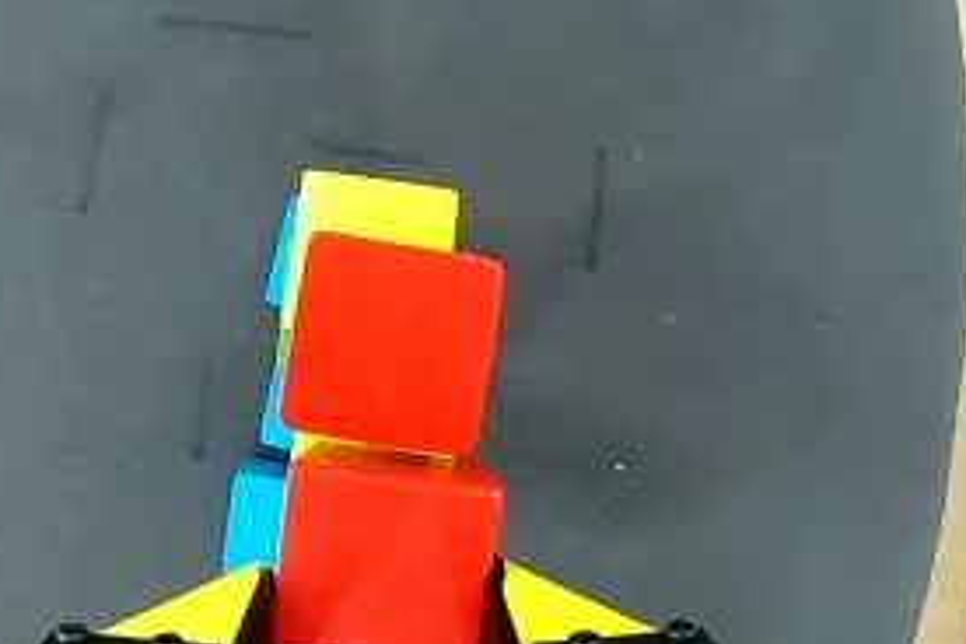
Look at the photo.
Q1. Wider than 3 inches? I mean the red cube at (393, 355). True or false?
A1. false

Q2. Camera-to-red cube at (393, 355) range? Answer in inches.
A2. 4.2

